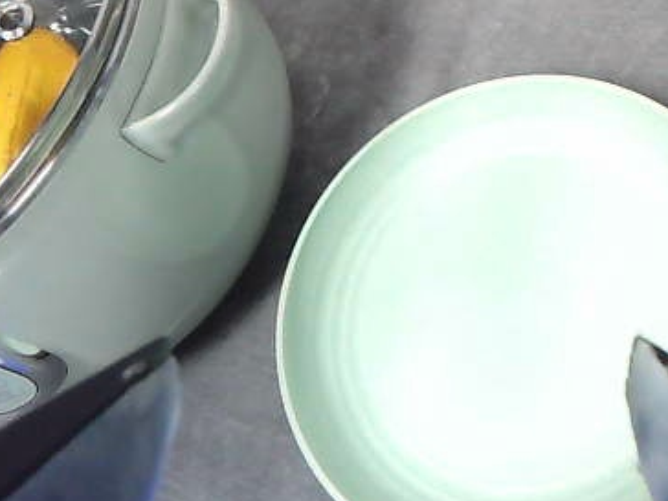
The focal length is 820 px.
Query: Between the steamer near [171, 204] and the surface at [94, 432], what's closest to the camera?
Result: Closer: the surface at [94, 432]
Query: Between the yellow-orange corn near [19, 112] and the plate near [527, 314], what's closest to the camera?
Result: Closer: the plate
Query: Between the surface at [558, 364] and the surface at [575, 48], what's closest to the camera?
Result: Closer: the surface at [558, 364]
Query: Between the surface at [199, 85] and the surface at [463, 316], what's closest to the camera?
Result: Closer: the surface at [199, 85]
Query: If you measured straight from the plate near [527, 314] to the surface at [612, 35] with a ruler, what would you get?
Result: Close to 0.14 m.
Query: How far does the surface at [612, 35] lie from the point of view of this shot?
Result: The depth is 0.37 m.
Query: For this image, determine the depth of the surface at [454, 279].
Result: Depth: 0.36 m.
